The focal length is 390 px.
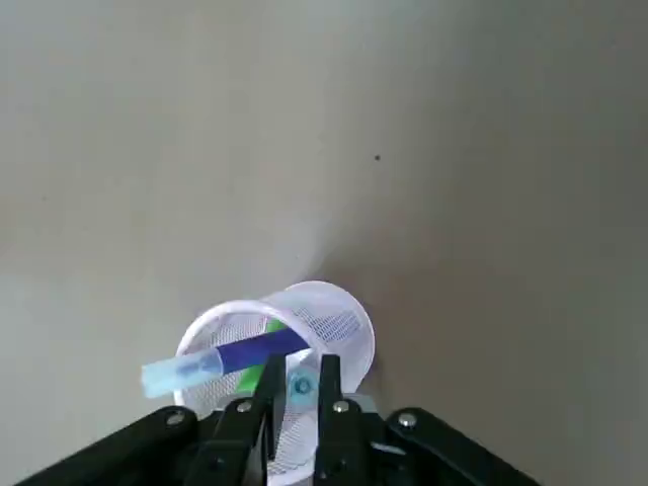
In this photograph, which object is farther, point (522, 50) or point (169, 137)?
point (169, 137)

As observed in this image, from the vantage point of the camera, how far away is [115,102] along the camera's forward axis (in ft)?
1.03

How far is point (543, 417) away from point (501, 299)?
0.249 feet

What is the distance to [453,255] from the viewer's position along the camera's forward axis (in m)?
0.24

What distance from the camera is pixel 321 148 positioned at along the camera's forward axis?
26.5cm

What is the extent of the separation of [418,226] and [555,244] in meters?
0.08

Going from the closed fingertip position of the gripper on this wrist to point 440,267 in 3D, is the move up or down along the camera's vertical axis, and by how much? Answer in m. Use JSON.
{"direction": "up", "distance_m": 0.039}

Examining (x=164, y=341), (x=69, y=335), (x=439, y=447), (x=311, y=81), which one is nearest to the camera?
(x=439, y=447)

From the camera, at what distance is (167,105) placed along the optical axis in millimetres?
299

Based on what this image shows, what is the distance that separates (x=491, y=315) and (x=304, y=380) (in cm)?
13.2

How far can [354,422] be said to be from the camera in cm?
10.1

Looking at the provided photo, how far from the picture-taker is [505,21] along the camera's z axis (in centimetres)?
22.5

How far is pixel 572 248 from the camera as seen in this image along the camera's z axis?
224 millimetres

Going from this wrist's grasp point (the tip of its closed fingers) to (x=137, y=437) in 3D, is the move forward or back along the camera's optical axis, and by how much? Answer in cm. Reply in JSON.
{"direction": "back", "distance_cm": 6.1}

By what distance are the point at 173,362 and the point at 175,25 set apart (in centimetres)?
24.7

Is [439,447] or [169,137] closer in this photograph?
[439,447]

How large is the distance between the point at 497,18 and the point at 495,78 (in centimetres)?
3.4

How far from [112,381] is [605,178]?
0.39m

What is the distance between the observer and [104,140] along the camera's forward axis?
31.9cm

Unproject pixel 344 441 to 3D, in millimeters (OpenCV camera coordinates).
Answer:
(4, 44, 89)

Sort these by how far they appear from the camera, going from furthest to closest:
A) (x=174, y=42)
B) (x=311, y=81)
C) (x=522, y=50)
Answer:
(x=174, y=42), (x=311, y=81), (x=522, y=50)

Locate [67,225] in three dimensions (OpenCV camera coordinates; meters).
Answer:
(-0.225, -0.020, 0.339)

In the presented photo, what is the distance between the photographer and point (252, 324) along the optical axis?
219 mm

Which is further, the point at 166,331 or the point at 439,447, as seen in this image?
the point at 166,331

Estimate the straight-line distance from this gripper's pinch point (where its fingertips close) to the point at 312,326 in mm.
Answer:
34

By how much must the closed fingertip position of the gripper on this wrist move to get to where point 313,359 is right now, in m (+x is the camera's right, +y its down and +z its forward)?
(0.003, -0.001, 0.019)

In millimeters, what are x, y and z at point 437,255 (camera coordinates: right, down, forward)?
(71, 4, 247)
